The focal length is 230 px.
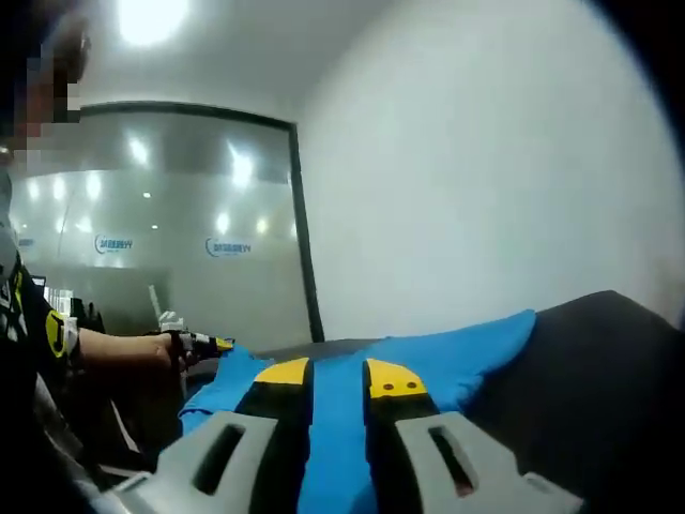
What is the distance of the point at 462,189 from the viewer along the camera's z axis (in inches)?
23.27

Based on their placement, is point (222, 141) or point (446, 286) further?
point (222, 141)

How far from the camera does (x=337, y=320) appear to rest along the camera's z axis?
3.582 ft

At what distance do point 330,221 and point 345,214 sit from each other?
0.413 ft

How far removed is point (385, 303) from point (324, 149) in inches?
36.22

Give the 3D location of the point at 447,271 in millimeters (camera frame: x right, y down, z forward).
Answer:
(330, 47, 642)

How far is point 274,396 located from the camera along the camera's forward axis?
0.07 m

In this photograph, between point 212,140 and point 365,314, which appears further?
point 212,140

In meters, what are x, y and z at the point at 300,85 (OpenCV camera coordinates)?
(-0.307, -1.296, 1.335)

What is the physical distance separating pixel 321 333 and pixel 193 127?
154.6cm

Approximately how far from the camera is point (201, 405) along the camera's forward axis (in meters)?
0.23

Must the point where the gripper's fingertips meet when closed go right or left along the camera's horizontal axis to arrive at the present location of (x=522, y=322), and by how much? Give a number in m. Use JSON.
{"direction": "right", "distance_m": 0.366}

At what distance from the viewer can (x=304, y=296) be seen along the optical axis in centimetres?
124.8

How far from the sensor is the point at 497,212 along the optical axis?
507 millimetres

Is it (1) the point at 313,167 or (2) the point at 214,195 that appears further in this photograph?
(1) the point at 313,167

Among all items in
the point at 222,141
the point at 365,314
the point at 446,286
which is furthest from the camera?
the point at 222,141

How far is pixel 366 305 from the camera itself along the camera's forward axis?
93.0 centimetres

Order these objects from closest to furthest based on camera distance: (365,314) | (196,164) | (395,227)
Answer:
(395,227)
(365,314)
(196,164)

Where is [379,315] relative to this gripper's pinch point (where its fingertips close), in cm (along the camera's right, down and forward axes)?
(14.2, 18.0, 74.3)

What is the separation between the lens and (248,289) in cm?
107.5

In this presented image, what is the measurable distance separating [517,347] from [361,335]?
2.506 feet

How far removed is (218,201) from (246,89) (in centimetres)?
93.5

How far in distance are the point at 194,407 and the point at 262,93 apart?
185.2 cm

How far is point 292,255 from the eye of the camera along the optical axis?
1.28 metres

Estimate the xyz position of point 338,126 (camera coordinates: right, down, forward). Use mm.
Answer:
(-11, -711, 1100)

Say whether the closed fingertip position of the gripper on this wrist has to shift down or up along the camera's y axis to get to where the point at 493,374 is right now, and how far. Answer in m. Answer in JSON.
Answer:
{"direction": "down", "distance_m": 0.086}

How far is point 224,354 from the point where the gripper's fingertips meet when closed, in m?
0.47
